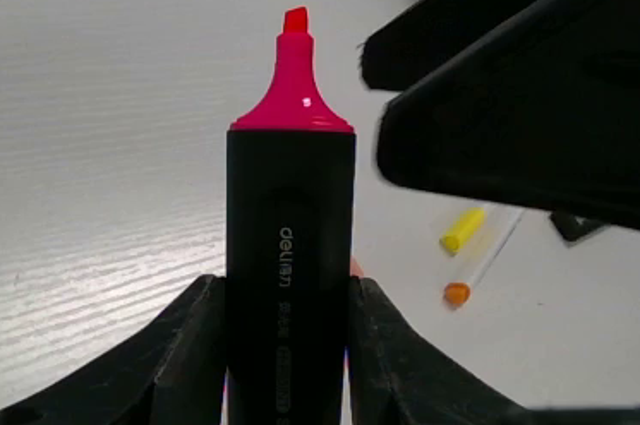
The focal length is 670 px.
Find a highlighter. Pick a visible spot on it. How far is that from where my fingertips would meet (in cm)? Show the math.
Where the fingertips would meet: at (287, 290), depth: about 14.9 cm
Highlighter: at (287, 148), depth: about 13.4 cm
Ahead = object depth - fingertip depth = 13.4 - 14.9 = -1.5 cm
Right of the fingertips: about 0.1 cm
Down from the fingertips: about -3.0 cm
Total distance = sqrt(ahead^2 + right^2 + down^2) = sqrt((-1.5)^2 + 0.1^2 + (-3.0)^2) = 3.4 cm
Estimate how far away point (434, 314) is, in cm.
34.9
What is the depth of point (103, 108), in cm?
31.6
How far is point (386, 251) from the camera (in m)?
0.354
